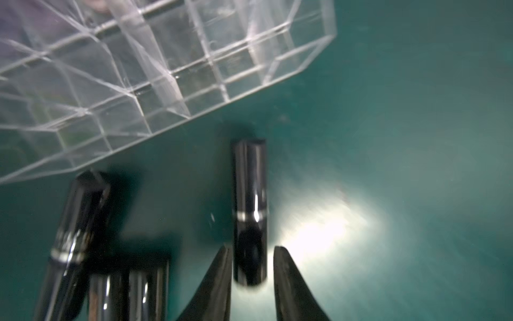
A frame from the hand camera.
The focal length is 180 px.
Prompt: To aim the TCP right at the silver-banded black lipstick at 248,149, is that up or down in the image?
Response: Up

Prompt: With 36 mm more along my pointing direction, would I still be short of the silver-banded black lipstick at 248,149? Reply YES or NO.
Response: NO

